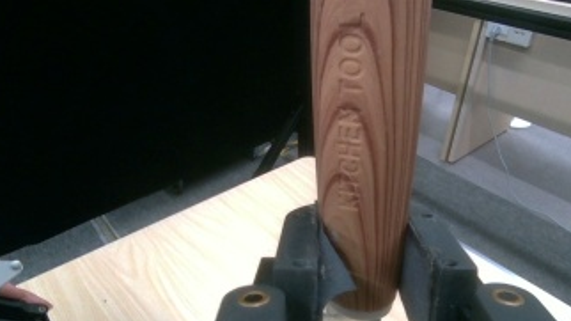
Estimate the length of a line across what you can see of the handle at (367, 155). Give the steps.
Actual size ≈ 2.2 cm
Edge pixels: (316, 155), (414, 155)
Apparent size = 414 − 316 = 98 px
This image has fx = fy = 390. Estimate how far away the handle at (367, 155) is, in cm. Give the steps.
Distance from the camera = focal length × actual size / apparent size = 390 × 2.2 / 98 = 8.8 cm
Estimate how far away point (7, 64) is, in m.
0.832
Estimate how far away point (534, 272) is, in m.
1.289
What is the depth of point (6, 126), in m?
0.886
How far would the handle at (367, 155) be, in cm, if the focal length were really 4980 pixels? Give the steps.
Distance from the camera = focal length × actual size / apparent size = 4980 × 2.2 / 98 = 111.8 cm
